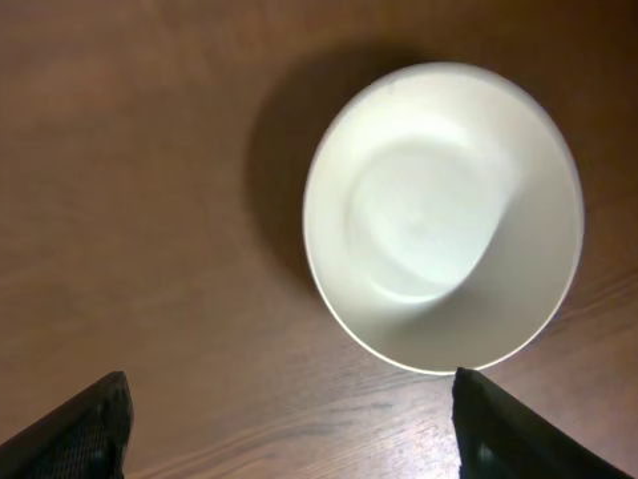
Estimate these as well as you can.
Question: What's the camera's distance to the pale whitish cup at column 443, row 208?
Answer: 34.1 centimeters

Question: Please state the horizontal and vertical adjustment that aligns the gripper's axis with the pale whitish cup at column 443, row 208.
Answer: Right: 12.6 centimeters, then down: 4.9 centimeters

